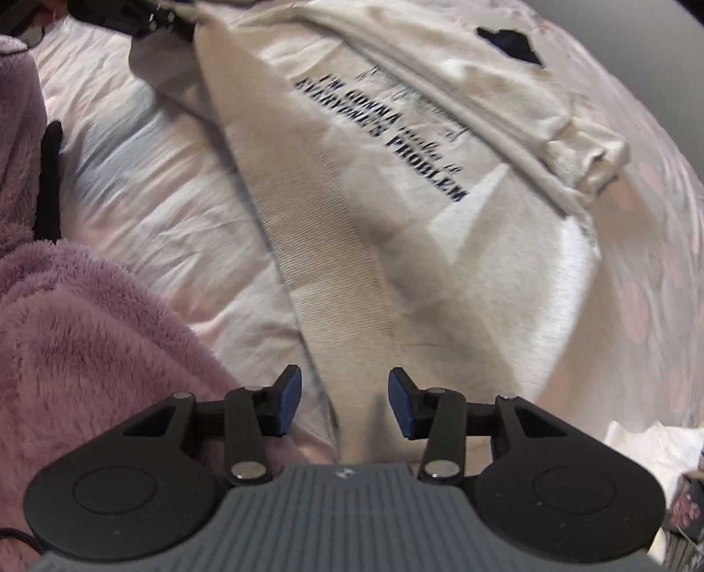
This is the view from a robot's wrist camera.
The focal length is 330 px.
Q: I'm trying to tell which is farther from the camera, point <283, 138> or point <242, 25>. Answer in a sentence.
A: It's point <242, 25>.
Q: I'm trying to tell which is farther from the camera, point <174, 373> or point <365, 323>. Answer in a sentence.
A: It's point <365, 323>.
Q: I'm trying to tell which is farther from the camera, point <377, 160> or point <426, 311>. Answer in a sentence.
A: It's point <377, 160>.
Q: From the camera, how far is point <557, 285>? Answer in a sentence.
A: I'd say 0.251 m.
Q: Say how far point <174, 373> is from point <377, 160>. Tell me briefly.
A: ~0.235 m
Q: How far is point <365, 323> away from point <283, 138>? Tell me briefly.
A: 0.148 m or so.
